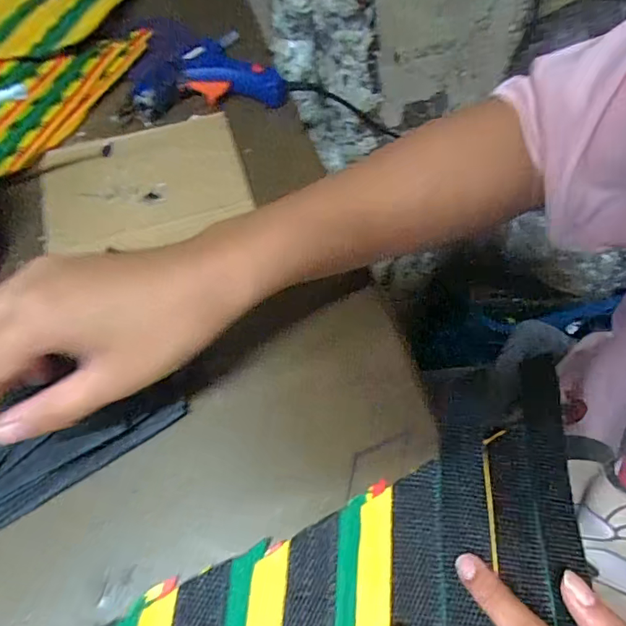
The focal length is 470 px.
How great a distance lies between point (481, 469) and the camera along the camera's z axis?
25.8cm

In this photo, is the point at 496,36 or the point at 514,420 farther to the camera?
the point at 496,36

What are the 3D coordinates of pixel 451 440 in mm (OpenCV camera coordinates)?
(78, 72, 264)

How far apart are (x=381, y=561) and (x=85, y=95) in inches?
17.33

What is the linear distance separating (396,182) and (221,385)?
157 mm

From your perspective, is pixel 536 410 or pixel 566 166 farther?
pixel 536 410

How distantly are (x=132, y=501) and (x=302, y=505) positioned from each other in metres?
0.095

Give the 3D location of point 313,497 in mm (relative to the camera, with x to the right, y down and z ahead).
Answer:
(0, 99, 254)

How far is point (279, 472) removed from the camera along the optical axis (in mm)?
262

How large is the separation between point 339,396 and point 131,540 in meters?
0.137

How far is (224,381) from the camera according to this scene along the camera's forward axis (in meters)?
0.289

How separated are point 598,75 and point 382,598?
27.1cm

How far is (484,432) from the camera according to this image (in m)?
0.267

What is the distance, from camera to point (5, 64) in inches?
16.72

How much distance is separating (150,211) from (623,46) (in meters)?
0.306

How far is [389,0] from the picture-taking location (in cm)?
35.0

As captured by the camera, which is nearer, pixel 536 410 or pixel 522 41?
pixel 536 410

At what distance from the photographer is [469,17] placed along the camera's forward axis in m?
0.381

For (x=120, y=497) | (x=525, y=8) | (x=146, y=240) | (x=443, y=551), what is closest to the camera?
(x=443, y=551)

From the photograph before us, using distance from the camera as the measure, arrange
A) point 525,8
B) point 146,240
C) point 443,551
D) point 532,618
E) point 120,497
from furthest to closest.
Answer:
point 525,8 > point 146,240 > point 120,497 > point 443,551 > point 532,618

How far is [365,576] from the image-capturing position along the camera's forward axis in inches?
9.20

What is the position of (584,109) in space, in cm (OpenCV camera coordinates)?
(13.1, -9.8, 22.6)

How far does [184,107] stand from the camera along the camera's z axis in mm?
416
